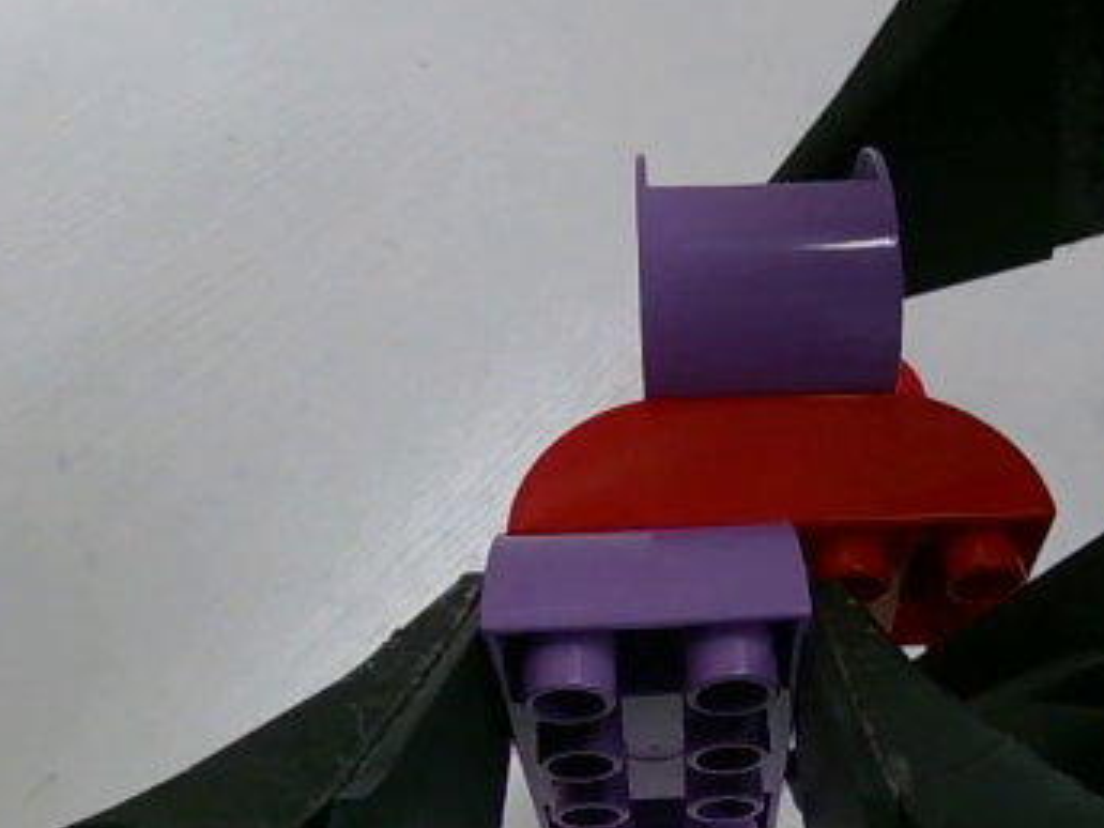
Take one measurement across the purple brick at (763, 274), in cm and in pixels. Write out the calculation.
True size ~ 3.2 cm
Edges: (638, 278), (901, 271)
Size in the image = sqrt((901 - 638)**2 + (278 - 271)**2) = 263 px
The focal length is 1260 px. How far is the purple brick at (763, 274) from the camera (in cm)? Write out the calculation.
Distance from the camera = focal length * true size / size in the image = 1260 * 3.2 / 263 = 15.3 cm
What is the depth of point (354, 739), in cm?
9.4
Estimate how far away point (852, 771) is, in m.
0.09
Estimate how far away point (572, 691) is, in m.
0.12
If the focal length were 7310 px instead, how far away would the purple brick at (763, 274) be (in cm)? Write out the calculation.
Distance from the camera = focal length * true size / size in the image = 7310 * 3.2 / 263 = 88.9 cm
